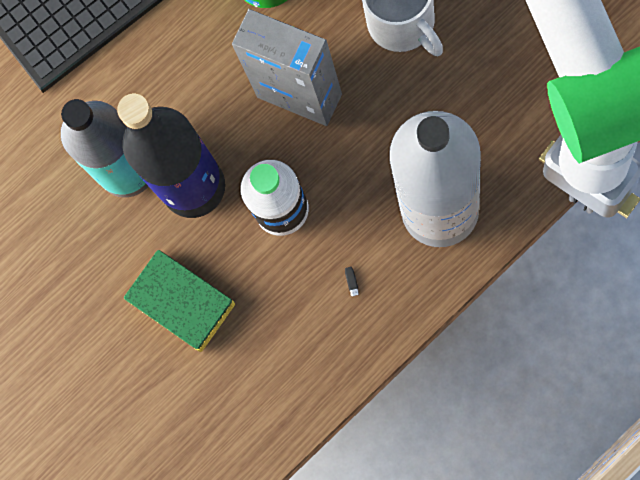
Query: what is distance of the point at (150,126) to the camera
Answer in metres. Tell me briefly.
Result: The depth at the point at (150,126) is 1.38 metres.
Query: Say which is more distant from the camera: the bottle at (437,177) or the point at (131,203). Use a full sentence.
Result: Between the point at (131,203) and the bottle at (437,177), the one that lies farther from the camera is the point at (131,203).
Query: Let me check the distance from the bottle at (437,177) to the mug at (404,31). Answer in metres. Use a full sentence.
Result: The segment joining the bottle at (437,177) and the mug at (404,31) has a length of 0.30 metres.
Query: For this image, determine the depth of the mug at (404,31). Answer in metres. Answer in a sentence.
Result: The distance from the camera to the mug at (404,31) comes out to 1.60 metres.
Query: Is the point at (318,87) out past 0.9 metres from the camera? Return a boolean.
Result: True
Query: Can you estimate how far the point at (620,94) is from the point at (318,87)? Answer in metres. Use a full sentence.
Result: The Euclidean distance from the point at (318,87) to the point at (620,94) measures 0.45 metres.
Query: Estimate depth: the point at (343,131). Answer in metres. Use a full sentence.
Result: The z-distance from the camera to the point at (343,131) is 1.65 metres.
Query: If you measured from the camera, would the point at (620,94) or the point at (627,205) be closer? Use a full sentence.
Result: Of the point at (620,94) and the point at (627,205), the one in front from the camera's view is the point at (620,94).
